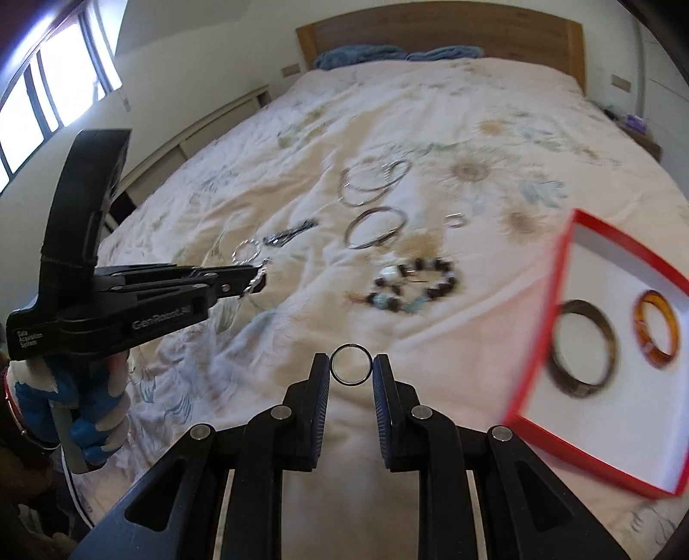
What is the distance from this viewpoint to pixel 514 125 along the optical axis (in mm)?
375

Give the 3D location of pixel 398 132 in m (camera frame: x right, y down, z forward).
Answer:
(0.087, -0.295, 0.418)

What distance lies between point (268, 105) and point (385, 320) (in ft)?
4.705

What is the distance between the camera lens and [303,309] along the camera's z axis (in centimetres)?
22.9

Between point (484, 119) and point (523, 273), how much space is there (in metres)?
0.416

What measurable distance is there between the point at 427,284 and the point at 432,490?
187 millimetres

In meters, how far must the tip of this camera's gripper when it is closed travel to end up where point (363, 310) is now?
0.094

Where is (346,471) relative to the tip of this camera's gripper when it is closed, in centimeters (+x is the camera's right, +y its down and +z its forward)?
(-0.4, 7.8, 1.5)

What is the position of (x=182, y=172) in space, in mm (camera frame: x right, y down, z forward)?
(-594, -431, 731)

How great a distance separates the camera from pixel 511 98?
0.517m

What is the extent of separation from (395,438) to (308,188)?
36.0cm

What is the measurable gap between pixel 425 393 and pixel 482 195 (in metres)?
0.226

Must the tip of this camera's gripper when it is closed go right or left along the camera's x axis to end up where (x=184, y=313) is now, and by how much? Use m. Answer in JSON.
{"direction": "left", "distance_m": 0.080}

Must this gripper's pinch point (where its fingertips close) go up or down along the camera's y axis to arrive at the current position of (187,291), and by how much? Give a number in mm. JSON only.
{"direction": "up", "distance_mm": 38}

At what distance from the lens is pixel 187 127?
46.87 inches

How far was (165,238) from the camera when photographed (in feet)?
1.232

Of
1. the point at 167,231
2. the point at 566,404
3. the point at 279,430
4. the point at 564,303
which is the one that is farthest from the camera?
the point at 167,231

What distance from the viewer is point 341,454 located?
6.02 inches

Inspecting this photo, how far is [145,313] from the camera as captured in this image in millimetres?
89

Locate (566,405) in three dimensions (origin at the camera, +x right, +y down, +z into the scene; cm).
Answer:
(14.9, 7.7, 12.6)

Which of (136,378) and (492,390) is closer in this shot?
(492,390)

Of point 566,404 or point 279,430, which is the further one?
point 566,404

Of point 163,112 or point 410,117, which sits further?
point 163,112

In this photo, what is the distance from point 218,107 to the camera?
133.1cm

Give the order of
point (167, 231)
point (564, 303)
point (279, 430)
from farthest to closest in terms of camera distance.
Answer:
point (167, 231) → point (564, 303) → point (279, 430)

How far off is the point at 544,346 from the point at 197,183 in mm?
723

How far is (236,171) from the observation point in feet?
1.503
